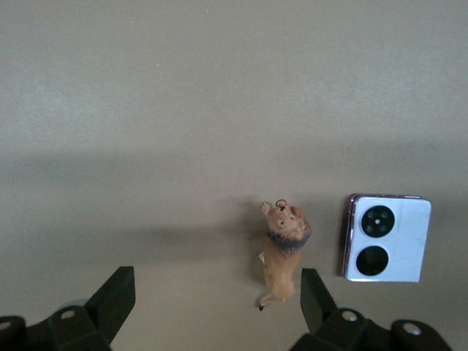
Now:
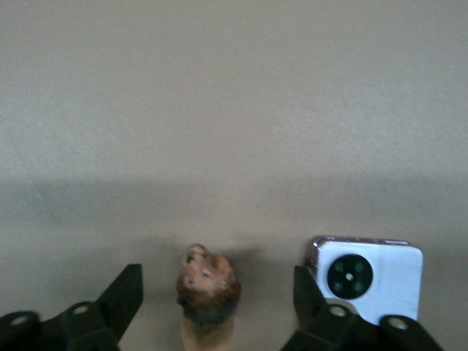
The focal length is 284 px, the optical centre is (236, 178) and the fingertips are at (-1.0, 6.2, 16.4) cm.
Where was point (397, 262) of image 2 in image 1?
[412, 210]
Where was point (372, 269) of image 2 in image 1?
[394, 216]
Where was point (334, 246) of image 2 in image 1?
[367, 200]
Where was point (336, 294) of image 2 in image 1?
[367, 233]
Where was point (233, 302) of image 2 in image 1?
[307, 236]
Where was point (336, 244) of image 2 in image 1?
[368, 199]
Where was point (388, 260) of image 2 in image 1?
[406, 209]
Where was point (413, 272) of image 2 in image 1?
[423, 217]
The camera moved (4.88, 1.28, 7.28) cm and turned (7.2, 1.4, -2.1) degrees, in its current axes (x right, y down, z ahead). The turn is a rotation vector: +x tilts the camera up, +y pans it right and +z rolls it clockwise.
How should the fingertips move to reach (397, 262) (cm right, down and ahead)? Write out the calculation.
In image 1: (412, 210)
Lens distortion: small
Corrected for the turn = (412, 210) rotated by (-7.2, -1.4, 2.1) degrees = (405, 253)
Parallax in y = 253 - 262 = -9 px, too small to triangulate
Estimated depth ≈ 19.0 cm
Right of the camera = (x - centre x) × depth / focal length = (397 - 236) × 19.0 / 284 = 10.8 cm
Down from the camera = (y - centre y) × depth / focal length = (262 - 178) × 19.0 / 284 = 5.6 cm
From the fingertips = (right, down, depth) - fingertips = (10.8, 5.6, 19.0) - (-1.0, 6.2, 16.4) = (11.8, -0.6, 2.6) cm
Would the fingertips close on that exact spot? no
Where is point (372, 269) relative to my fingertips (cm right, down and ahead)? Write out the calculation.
In image 1: (394, 216)
Lens distortion: small
Corrected for the turn = (394, 216) rotated by (-7.2, -1.4, 2.1) degrees = (387, 258)
Parallax in x = 387 - 372 = 15 px
Pixels from centre = 387 - 236 = 151 px
Depth = (focal length × move right - pixels from centre × move ahead) / parallax = (284 × 4.88 - 151 × 7.28) / 15 = (1385.92 - 1099.28) / 15 = 286.64 / 15 = 19.1 cm
Right of the camera = (x - centre x) × depth / focal length = (372 - 236) × 19.1 / 284 = 9.1 cm
Down from the camera = (y - centre y) × depth / focal length = (269 - 178) × 19.1 / 284 = 6.1 cm
From the fingertips = (right, down, depth) - fingertips = (9.1, 6.1, 19.1) - (-1.0, 6.2, 16.4) = (10.1, -0.1, 2.7) cm
Would the fingertips close on that exact spot? no
